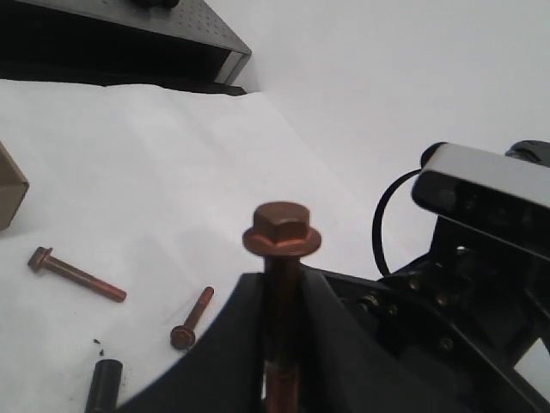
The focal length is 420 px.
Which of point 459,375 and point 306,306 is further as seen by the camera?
point 459,375

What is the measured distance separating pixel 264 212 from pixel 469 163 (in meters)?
0.094

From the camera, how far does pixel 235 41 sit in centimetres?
83.3

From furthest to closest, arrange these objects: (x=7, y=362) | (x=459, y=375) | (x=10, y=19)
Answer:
(x=10, y=19), (x=7, y=362), (x=459, y=375)

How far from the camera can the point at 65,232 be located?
349 millimetres

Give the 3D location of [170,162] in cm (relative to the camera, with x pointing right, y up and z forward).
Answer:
(-12.6, 3.1, 50.9)

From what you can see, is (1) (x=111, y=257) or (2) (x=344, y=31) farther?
(2) (x=344, y=31)

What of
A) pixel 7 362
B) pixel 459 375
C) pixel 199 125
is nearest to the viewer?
pixel 459 375

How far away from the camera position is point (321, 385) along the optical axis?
72 mm

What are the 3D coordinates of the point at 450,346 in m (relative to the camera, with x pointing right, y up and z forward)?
(0.065, -0.058, 0.158)

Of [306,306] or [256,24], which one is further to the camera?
[256,24]

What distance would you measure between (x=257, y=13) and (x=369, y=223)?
459 mm

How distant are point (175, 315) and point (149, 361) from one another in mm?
49

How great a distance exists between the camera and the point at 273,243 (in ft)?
0.328

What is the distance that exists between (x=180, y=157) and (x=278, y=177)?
7.10 inches

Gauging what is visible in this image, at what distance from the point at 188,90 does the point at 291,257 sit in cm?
64.8

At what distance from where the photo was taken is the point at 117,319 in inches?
12.73

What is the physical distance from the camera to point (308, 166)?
0.763 metres

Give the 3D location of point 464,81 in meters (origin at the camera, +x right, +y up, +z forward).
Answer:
(0.296, 0.168, 0.671)

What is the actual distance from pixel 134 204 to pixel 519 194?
1.164ft

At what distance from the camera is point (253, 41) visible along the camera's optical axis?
850 millimetres

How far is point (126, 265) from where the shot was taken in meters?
0.364

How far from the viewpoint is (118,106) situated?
52.3 cm
